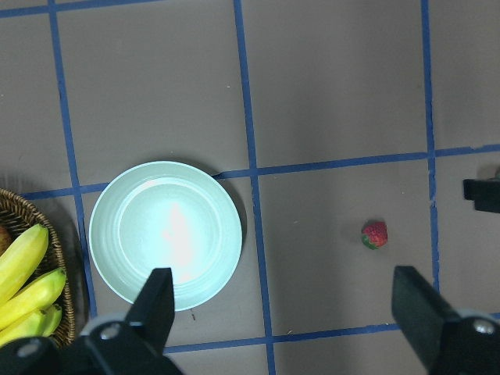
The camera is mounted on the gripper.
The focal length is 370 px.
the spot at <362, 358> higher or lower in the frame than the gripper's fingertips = lower
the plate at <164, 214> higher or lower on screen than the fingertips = higher
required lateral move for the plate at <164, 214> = left
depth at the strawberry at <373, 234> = 47.1 cm
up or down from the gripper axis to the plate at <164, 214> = down
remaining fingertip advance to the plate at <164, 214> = 31.9 cm
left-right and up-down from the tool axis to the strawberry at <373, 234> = 13.3 cm to the right, 8.7 cm down
